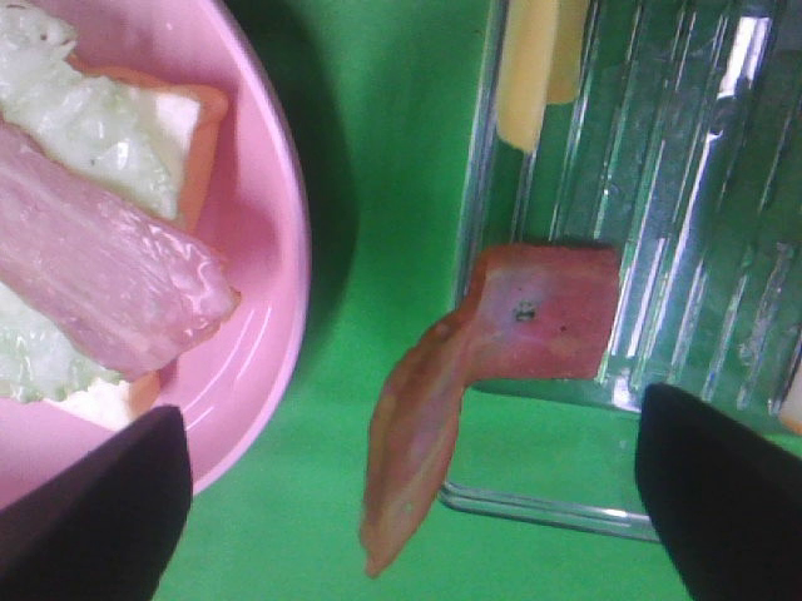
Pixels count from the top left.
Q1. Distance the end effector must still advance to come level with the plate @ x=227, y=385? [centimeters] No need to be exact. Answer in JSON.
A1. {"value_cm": 8}

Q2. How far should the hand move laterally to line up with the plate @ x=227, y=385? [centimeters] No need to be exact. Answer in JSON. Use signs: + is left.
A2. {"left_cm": 6}

